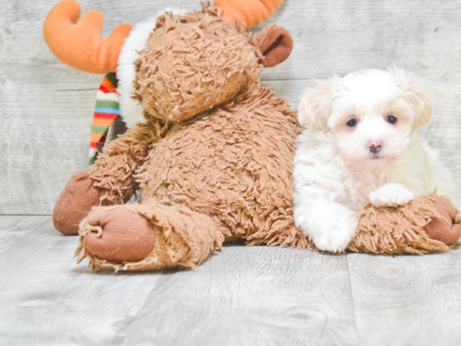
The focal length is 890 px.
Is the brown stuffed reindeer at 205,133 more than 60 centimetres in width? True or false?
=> False
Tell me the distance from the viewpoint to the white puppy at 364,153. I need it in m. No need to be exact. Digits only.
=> 0.70
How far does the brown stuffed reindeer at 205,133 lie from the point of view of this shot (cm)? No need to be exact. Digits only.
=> 75
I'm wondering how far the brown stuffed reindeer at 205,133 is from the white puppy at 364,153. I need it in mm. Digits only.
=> 142
